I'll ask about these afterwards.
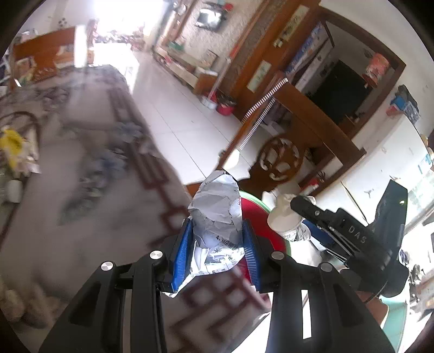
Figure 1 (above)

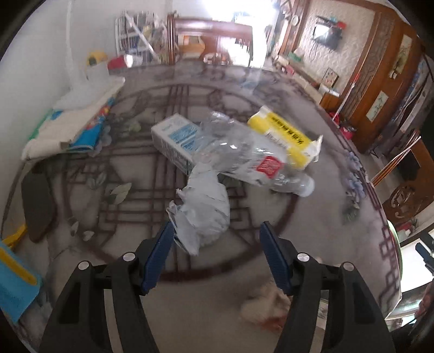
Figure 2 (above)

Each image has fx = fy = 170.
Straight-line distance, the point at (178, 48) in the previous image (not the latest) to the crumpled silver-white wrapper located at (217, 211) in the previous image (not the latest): 13 feet.
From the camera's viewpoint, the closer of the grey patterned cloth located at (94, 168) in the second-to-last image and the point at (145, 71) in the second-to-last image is the grey patterned cloth located at (94, 168) in the second-to-last image.
